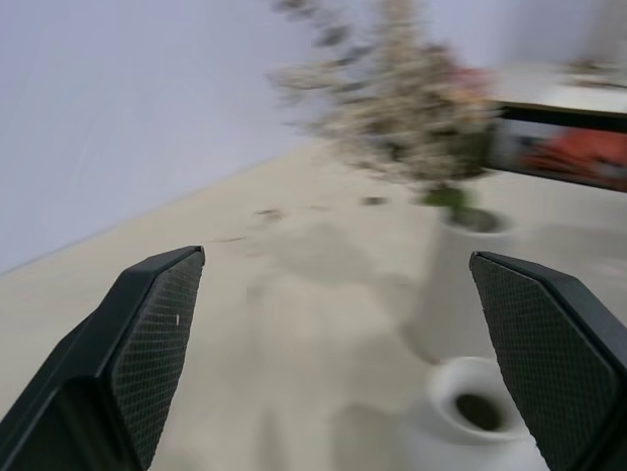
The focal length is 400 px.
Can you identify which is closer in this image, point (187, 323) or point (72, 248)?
point (187, 323)

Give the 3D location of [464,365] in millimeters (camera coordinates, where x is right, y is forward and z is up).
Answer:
(80, 209, -69)

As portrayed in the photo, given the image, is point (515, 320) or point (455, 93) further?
point (455, 93)

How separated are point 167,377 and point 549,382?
0.07 meters

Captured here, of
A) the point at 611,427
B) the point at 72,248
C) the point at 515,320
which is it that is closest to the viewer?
the point at 611,427

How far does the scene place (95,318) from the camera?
0.214 ft

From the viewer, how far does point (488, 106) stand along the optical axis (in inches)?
9.82

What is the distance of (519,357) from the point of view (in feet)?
0.27

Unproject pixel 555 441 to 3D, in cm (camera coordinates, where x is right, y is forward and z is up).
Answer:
(4.3, 7.0, -3.7)

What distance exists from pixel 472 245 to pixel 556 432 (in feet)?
0.88

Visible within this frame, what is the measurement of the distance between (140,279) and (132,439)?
1.07 inches

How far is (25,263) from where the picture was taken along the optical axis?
533 millimetres

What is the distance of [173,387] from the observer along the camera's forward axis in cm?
8.1

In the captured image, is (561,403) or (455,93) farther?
(455,93)

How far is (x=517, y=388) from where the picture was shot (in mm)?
82

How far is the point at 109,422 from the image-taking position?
2.36 inches

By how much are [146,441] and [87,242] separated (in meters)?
0.60

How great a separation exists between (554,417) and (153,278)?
77 mm

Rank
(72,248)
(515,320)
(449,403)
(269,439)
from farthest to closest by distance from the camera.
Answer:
(72,248), (269,439), (449,403), (515,320)

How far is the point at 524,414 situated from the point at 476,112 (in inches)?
8.57

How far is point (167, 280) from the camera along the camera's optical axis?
7.7 cm

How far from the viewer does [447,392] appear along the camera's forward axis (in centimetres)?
20.2

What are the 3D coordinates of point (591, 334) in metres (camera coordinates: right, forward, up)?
(0.045, 0.063, -0.016)
